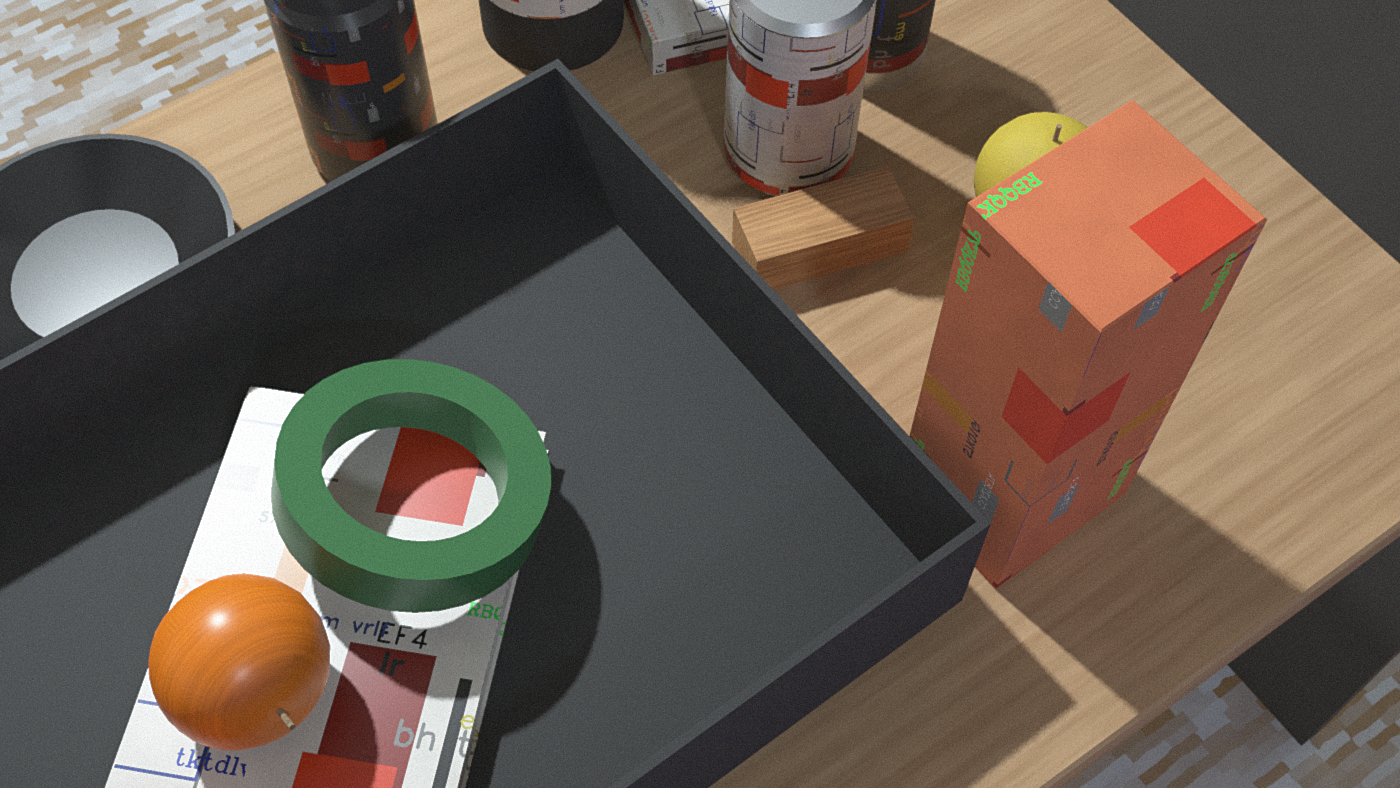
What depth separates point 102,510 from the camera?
0.721 metres

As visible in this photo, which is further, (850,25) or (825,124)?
(825,124)

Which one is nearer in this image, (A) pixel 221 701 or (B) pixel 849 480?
(A) pixel 221 701

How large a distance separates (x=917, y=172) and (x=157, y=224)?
0.377 meters

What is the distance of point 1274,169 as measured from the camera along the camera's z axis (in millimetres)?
831

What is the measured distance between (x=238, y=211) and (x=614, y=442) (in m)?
0.230

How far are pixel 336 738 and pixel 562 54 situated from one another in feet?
1.233

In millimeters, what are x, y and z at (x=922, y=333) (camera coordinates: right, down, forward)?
(106, -29, 778)

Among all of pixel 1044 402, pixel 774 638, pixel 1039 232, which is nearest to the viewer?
pixel 1039 232

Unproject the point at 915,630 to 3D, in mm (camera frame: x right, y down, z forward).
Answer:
(91, 100, 693)

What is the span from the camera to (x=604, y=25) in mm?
847

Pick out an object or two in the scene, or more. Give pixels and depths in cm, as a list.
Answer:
- plate (96, 226): 79.8 cm
- block (824, 228): 77.4 cm

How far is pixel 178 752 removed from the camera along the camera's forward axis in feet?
2.125

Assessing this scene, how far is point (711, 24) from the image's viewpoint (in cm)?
84.2

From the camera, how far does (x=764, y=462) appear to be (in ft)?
2.420

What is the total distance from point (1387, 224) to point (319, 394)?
68.2 centimetres

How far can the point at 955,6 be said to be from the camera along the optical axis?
0.885 metres

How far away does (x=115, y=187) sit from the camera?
804 mm
